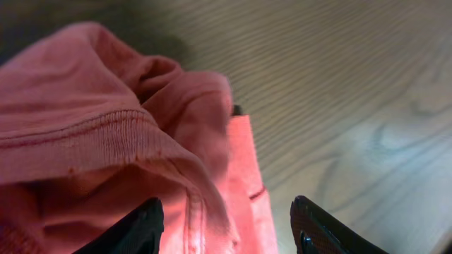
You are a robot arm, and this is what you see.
To grab the cloth at (x=121, y=134), do I steer left or right? Tell me briefly.

The cloth at (x=121, y=134)? left.

To point directly at the cloth at (x=121, y=134), which way does the arm need to shift in the wrist camera view, upward or downward? Tell me briefly.

Go up.

The cloth at (x=121, y=134) is how far from the camera? Tell me briefly.

9.3 cm from the camera.

